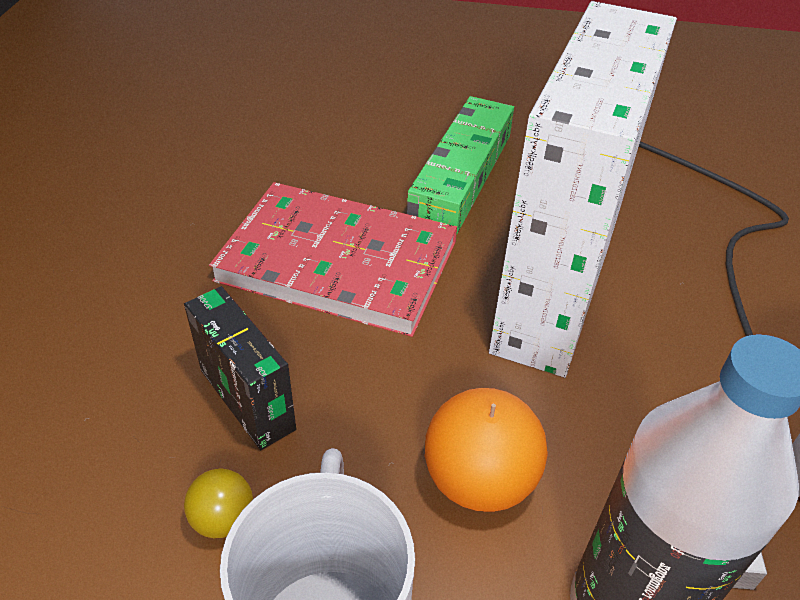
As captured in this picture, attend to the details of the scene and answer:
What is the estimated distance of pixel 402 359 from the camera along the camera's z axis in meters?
0.559

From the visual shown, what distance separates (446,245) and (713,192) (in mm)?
279

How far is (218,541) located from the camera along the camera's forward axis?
1.494 ft

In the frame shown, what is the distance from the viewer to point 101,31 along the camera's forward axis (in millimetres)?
905

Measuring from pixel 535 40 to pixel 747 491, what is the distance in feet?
2.413

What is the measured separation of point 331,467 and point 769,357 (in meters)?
0.212

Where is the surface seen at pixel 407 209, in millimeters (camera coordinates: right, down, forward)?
(7, -79, 659)

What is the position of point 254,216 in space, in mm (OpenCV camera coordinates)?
(-124, -71, 642)

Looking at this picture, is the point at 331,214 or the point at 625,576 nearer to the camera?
the point at 625,576

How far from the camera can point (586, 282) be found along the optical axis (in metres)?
0.482

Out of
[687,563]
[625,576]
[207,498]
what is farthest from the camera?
[207,498]

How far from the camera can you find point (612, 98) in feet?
1.417

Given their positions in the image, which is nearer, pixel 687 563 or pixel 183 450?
pixel 687 563

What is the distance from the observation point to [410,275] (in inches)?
23.45

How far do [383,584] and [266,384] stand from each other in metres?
0.135

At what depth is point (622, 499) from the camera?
0.344m

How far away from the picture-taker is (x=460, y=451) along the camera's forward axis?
433 mm

